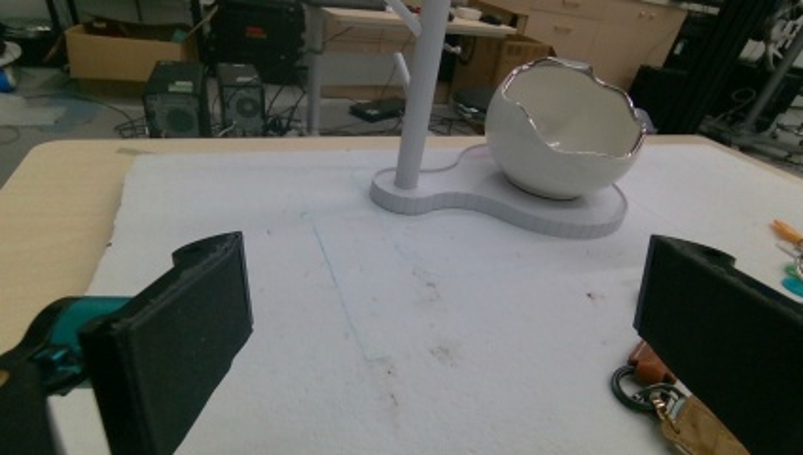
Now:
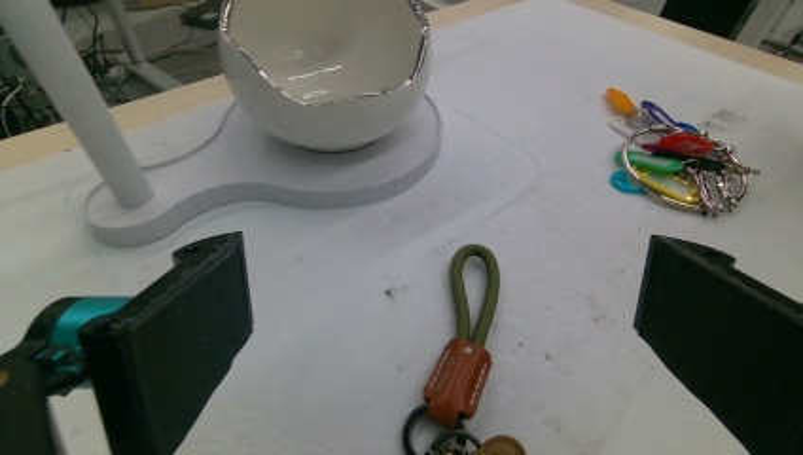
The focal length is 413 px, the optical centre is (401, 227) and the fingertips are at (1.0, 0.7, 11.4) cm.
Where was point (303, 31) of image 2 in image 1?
[541, 109]
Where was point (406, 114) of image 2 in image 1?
[603, 187]
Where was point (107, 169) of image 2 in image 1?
[402, 155]
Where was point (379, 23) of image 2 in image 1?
[598, 119]
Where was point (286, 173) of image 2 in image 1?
[511, 199]
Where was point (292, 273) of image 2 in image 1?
[514, 262]
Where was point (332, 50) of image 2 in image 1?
[552, 130]
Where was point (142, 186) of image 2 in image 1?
[415, 176]
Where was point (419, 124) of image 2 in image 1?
[606, 199]
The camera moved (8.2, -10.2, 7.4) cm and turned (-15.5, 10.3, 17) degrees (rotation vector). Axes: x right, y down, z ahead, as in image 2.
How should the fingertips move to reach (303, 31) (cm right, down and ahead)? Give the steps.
Match in image 1: (541, 109)
Lens distortion: small
With the camera's turn undone = (541, 109) rotated by (15.5, -10.3, -17) degrees = (415, -47)
Disparity in x = 415 - 303 = 112 px
Pixels from centre = 415 - 401 = 14 px
Depth = (focal length * move right - pixels from centre * move ahead) / disparity = (413 * 8.2 - 14 * 7.4) / 112 = (3386.6 - 103.6) / 112 = 3283 / 112 = 29.3 cm
Right of the camera = (x - centre x) * depth / focal length = (303 - 401) * 29.3 / 413 = -7.0 cm
Down from the camera = (y - centre y) * depth / focal length = (31 - 227) * 29.3 / 413 = -13.9 cm
From the fingertips = (right, down, depth) - fingertips = (-7.0, -13.9, 29.3) - (1.0, 0.7, 11.4) = (-8.0, -14.6, 17.9) cm
Would closing now pinch that exact spot? no
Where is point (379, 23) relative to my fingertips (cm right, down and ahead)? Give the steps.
Match in image 1: (598, 119)
Lens distortion: small
With the camera's turn undone = (598, 119) rotated by (15.5, -10.3, -17) degrees = (474, -48)
Disparity in x = 474 - 379 = 95 px
Pixels from centre = 474 - 401 = 73 px
Depth = (focal length * move right - pixels from centre * move ahead) / disparity = (413 * 8.2 - 73 * 7.4) / 95 = (3386.6 - 540.2) / 95 = 2846.4 / 95 = 30.0 cm
Right of the camera = (x - centre x) * depth / focal length = (379 - 401) * 30.0 / 413 = -1.6 cm
Down from the camera = (y - centre y) * depth / focal length = (23 - 227) * 30.0 / 413 = -14.8 cm
From the fingertips = (right, down, depth) - fingertips = (-1.6, -14.8, 30.0) - (1.0, 0.7, 11.4) = (-2.6, -15.5, 18.6) cm
Would closing now pinch that exact spot? no
